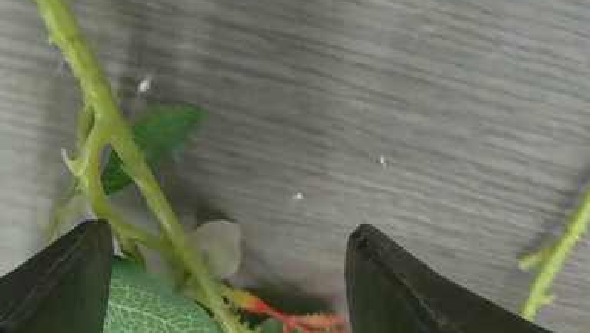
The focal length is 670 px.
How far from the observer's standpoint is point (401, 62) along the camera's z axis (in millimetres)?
151

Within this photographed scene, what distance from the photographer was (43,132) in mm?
154

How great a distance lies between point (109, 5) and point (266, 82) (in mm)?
38

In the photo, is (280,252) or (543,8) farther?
(280,252)

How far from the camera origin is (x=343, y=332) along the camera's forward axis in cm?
19.9

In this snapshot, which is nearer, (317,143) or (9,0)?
(9,0)

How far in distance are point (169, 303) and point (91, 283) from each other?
0.042 m

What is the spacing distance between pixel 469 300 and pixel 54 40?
3.88 inches

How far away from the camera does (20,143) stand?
0.508 feet

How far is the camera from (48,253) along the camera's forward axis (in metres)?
0.118

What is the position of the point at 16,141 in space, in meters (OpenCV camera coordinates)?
(-0.067, -0.006, 0.154)

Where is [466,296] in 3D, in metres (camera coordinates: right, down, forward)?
(0.025, 0.020, 0.102)

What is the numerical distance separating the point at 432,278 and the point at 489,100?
0.208 feet

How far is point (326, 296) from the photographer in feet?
0.643

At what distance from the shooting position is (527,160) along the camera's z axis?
0.171 metres

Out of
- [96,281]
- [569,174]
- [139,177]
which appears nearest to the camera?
[96,281]

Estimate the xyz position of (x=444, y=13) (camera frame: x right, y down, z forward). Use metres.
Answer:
(0.032, -0.033, 0.144)

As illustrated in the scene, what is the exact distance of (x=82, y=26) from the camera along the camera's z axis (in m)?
0.138

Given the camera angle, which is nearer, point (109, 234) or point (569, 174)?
point (109, 234)

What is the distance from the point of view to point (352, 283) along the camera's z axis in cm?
14.1

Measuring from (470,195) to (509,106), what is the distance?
0.090ft

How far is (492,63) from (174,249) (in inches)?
3.48

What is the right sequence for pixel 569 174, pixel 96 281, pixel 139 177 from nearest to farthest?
pixel 96 281 → pixel 139 177 → pixel 569 174
